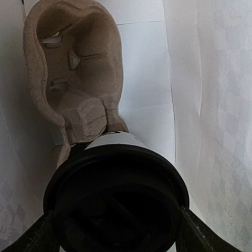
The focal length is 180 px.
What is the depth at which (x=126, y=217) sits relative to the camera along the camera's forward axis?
8.0cm

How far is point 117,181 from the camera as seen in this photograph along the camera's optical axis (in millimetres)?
75

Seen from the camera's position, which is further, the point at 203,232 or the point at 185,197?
the point at 185,197

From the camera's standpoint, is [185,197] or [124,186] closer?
[124,186]

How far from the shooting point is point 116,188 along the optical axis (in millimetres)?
74

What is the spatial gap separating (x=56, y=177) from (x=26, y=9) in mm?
187

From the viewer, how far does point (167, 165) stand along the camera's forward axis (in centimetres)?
9.3

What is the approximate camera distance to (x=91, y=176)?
81 millimetres

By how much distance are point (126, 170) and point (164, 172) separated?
0.023 m

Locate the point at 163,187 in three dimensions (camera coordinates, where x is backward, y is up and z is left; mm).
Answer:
(-82, -30, -18)

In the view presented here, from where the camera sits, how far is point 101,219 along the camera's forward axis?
0.084m

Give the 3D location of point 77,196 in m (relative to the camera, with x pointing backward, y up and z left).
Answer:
(-0.074, -0.032, 0.021)

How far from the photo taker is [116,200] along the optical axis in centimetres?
7.8

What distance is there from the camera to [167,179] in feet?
0.304

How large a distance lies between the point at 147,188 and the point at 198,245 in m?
0.038

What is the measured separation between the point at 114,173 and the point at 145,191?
17mm

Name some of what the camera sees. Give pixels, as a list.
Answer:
- brown pulp carrier [71, 78]
